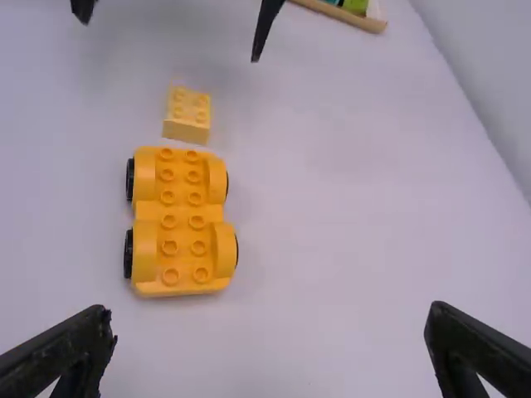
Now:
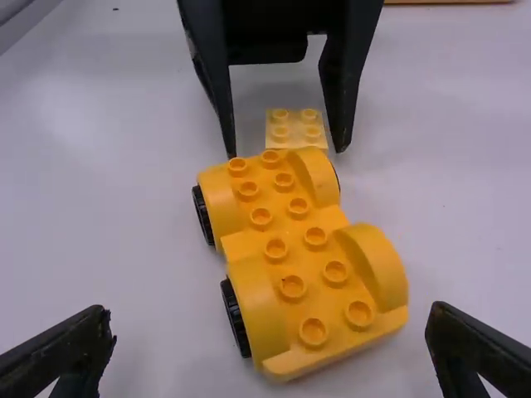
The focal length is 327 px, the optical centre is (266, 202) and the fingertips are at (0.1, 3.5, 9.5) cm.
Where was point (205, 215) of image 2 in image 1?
[131, 182]
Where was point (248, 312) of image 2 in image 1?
[137, 253]
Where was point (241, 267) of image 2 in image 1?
[143, 225]
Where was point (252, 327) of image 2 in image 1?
[136, 262]
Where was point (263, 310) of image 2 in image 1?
[146, 255]
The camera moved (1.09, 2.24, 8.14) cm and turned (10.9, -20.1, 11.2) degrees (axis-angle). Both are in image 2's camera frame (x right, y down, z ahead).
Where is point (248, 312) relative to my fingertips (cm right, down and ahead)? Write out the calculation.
Same point in image 1: (137, 253)
Lens distortion: too large to triangulate
Depth ≈ 9.6 cm
Right of the camera = (x - centre x) · depth / focal length = (248 - 266) · 9.6 / 327 = -0.5 cm
Down from the camera = (y - centre y) · depth / focal length = (312 - 202) · 9.6 / 327 = 3.2 cm
Offset = (right, down, depth) - fingertips = (-0.5, 3.2, 9.6) - (0.1, 3.5, 9.5) = (-0.6, -0.3, 0.1) cm
Between the fingers? yes
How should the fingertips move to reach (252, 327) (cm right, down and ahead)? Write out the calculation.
Same point in image 1: (136, 262)
Lens distortion: too large to triangulate
Depth ≈ 9.5 cm
Right of the camera = (x - centre x) · depth / focal length = (252 - 266) · 9.5 / 327 = -0.4 cm
Down from the camera = (y - centre y) · depth / focal length = (327 - 202) · 9.5 / 327 = 3.6 cm
Offset = (right, down, depth) - fingertips = (-0.4, 3.6, 9.5) - (0.1, 3.5, 9.5) = (-0.5, 0.1, 0.0) cm
Between the fingers? yes
